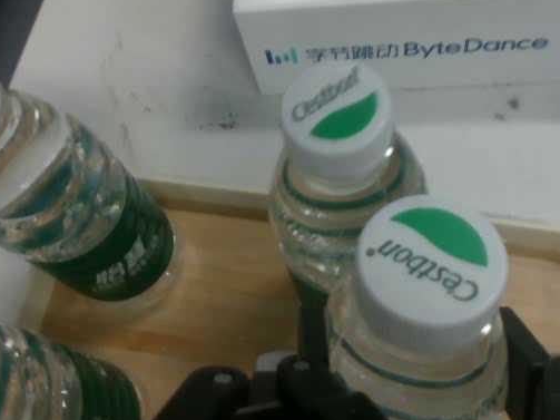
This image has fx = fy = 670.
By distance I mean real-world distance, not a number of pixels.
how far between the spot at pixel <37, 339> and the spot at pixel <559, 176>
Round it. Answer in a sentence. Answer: My estimate is 27 centimetres.
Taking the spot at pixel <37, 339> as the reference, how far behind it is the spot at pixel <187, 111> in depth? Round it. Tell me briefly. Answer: Looks like 16 centimetres.
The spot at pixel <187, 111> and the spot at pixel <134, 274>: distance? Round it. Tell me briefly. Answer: Looks like 14 centimetres.
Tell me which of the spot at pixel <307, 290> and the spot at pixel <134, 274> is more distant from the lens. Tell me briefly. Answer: The spot at pixel <134, 274>, by depth.
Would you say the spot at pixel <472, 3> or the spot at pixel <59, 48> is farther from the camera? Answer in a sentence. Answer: The spot at pixel <59, 48> is more distant.
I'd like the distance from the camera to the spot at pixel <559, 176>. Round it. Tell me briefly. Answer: Somewhere near 36 centimetres.
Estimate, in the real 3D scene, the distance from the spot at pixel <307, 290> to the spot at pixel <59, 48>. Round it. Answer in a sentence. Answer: The distance is about 29 centimetres.
